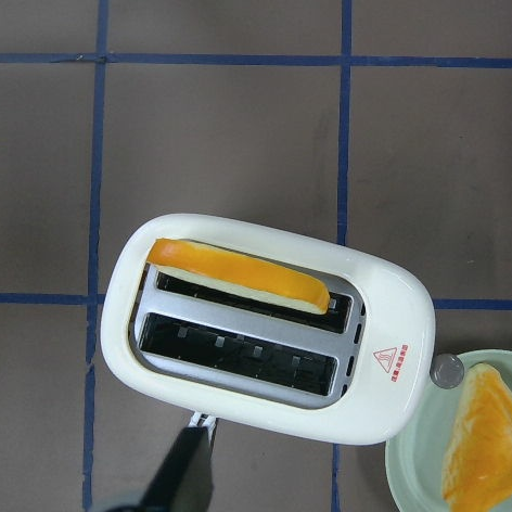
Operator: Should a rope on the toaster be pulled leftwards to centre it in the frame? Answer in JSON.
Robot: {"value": "yes"}
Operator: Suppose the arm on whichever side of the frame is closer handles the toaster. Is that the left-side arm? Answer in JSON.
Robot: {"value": "no"}
